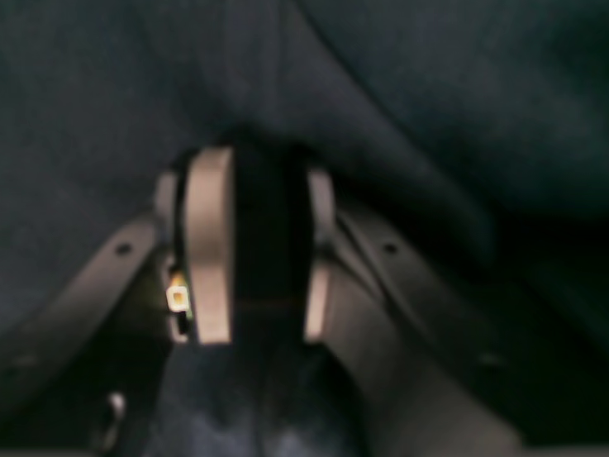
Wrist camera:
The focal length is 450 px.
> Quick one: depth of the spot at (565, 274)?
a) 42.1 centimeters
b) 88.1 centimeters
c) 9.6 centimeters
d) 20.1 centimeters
c
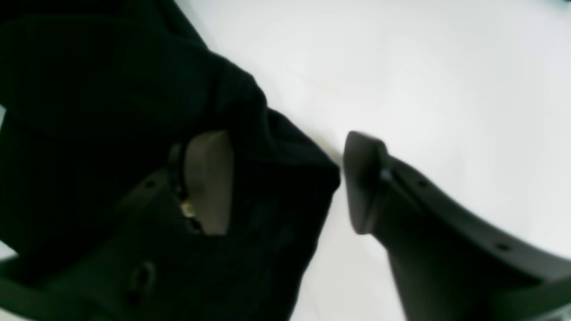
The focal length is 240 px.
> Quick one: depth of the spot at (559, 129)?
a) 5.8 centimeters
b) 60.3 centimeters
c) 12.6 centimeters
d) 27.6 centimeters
c
